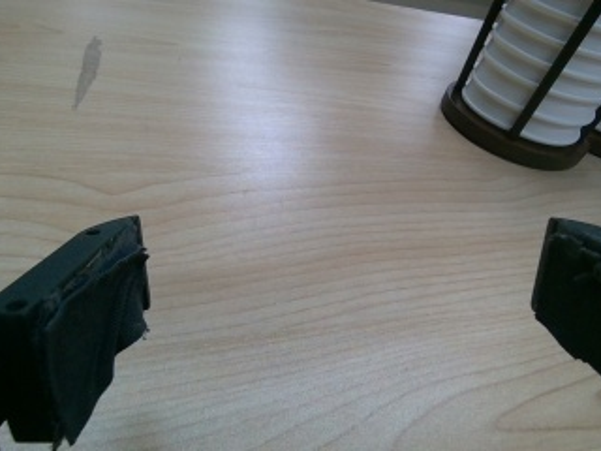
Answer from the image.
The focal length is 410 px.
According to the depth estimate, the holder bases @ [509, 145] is 265 mm from the camera.
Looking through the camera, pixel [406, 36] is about 422 mm away.
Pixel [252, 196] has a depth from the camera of 190 mm.
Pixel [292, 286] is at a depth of 158 mm.
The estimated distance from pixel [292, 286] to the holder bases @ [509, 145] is 192 mm.
